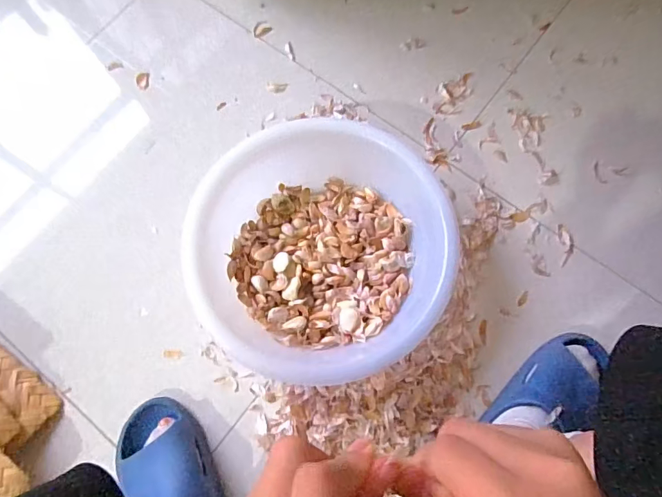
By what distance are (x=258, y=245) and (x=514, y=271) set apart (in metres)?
0.36

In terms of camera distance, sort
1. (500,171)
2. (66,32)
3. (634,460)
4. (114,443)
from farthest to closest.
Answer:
(66,32)
(500,171)
(114,443)
(634,460)

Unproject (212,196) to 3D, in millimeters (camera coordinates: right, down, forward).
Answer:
(-152, -67, 571)

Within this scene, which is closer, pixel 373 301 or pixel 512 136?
pixel 373 301

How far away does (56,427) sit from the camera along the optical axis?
57.5 cm

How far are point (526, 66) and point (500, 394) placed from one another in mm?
502

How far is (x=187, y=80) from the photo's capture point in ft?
2.38

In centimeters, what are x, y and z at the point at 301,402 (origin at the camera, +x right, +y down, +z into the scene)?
(-3.8, 19.8, 57.5)

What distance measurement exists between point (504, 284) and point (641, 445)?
0.30 m

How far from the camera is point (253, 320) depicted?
57.6 centimetres

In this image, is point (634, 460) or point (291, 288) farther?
point (291, 288)

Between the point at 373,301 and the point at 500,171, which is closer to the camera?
the point at 373,301

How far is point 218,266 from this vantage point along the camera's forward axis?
0.58 metres

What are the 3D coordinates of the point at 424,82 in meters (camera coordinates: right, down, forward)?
(0.149, -0.263, 0.712)

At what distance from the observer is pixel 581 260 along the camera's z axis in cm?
63.1

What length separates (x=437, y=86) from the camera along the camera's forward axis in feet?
2.32

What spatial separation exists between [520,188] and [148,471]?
62.7 centimetres

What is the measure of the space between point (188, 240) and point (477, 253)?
391 millimetres

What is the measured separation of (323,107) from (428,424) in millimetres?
482

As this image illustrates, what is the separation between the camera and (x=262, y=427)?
57.9 centimetres

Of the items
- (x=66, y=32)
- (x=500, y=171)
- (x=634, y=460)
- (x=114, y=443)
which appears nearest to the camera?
(x=634, y=460)

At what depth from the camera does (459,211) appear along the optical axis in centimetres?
65.0

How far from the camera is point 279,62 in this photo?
2.389 ft
